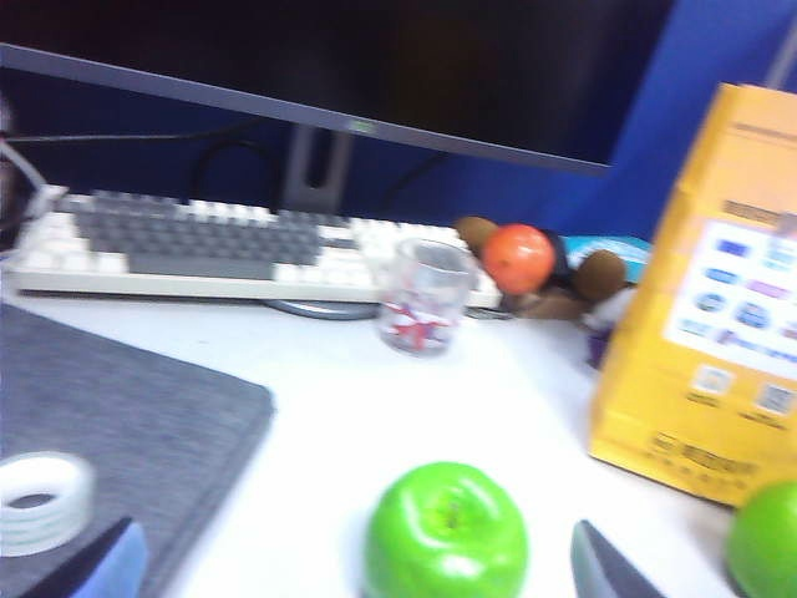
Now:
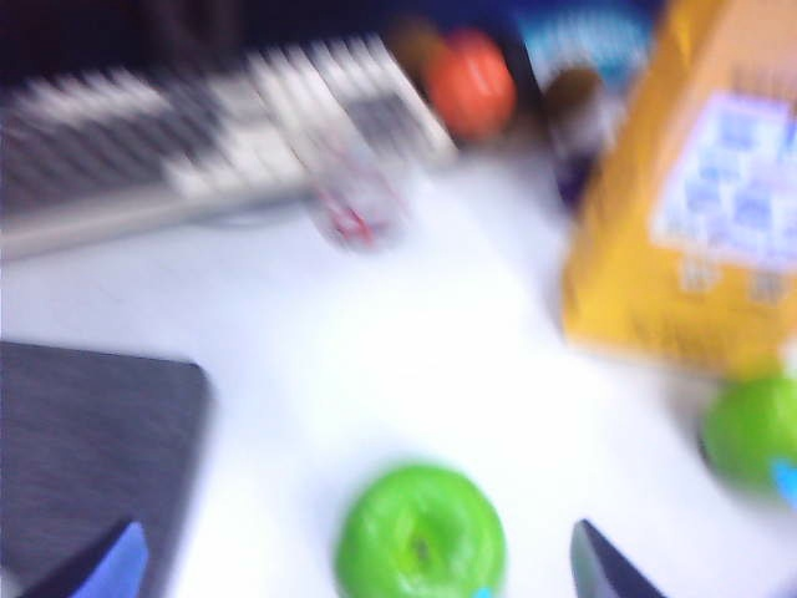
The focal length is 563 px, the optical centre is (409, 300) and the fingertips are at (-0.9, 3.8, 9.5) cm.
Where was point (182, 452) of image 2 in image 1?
[240, 436]
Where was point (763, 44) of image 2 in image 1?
[747, 179]
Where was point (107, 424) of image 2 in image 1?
[185, 403]
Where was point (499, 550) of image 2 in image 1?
[521, 535]
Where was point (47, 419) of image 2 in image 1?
[137, 389]
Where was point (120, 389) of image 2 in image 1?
[201, 382]
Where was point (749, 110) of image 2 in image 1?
[741, 228]
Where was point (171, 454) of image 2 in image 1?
[231, 433]
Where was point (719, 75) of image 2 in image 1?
[715, 200]
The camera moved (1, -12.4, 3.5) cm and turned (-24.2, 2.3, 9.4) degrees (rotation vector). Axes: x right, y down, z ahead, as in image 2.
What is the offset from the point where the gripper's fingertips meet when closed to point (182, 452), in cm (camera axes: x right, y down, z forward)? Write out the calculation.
In image 1: (240, 436)
Lens distortion: small
With the camera's turn undone = (240, 436) rotated by (24.2, -2.3, -9.4) degrees = (224, 223)
Shift in y = 223 - 452 = -229 px
Pixels from centre = 223 - 300 = -77 px
Depth = (focal length · move down - pixels from centre · move ahead) / shift = (563 · (-12.4) - (-77) · 3.5) / (-229) = (-6981.2 - (-269.5)) / (-229) = -6711.7 / (-229) = 29.3 cm
Right of the camera = (x - centre x) · depth / focal length = (182 - 409) · 29.3 / 563 = -11.8 cm
Down from the camera = (y - centre y) · depth / focal length = (452 - 300) · 29.3 / 563 = 7.9 cm
Offset = (right, down, depth) - fingertips = (-11.8, 7.9, 29.3) - (-0.9, 3.8, 9.5) = (-10.9, 4.1, 19.8) cm
Between the fingers? no
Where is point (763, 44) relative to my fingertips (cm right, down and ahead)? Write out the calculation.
In image 1: (747, 179)
Lens distortion: small
With the camera's turn undone = (747, 179) rotated by (24.2, -2.3, -9.4) degrees = (741, -176)
Shift in y = -176 - 44 = -220 px
Pixels from centre = -176 - 300 = -476 px
Depth = (focal length · move down - pixels from centre · move ahead) / shift = (563 · (-12.4) - (-476) · 3.5) / (-220) = (-6981.2 - (-1666)) / (-220) = -5315.2 / (-220) = 24.2 cm
Right of the camera = (x - centre x) · depth / focal length = (763 - 409) · 24.2 / 563 = 15.2 cm
Down from the camera = (y - centre y) · depth / focal length = (44 - 300) · 24.2 / 563 = -11.0 cm
Offset = (right, down, depth) - fingertips = (15.2, -11.0, 24.2) - (-0.9, 3.8, 9.5) = (16.1, -14.8, 14.7) cm
Between the fingers? no
